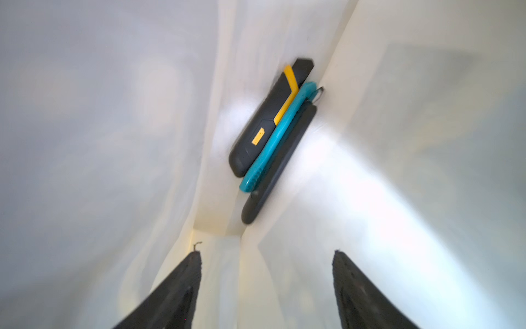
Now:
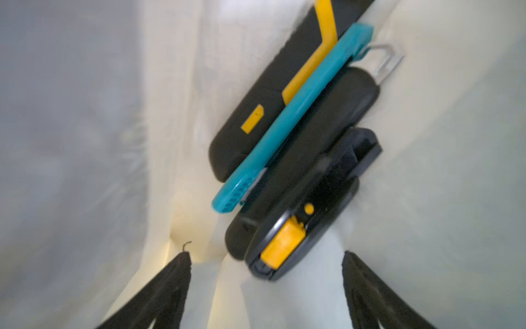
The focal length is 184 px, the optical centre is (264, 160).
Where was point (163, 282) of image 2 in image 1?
on the gripper
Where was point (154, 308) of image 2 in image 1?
on the gripper
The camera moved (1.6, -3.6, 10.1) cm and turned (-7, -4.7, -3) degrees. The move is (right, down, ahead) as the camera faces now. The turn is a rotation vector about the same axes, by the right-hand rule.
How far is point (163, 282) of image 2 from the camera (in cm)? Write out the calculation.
Match in image 1: it moves with the camera, so can't triangulate
Depth ≈ 7.2 cm
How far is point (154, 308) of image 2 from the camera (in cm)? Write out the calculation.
Match in image 1: it moves with the camera, so can't triangulate
Depth ≈ 6.6 cm
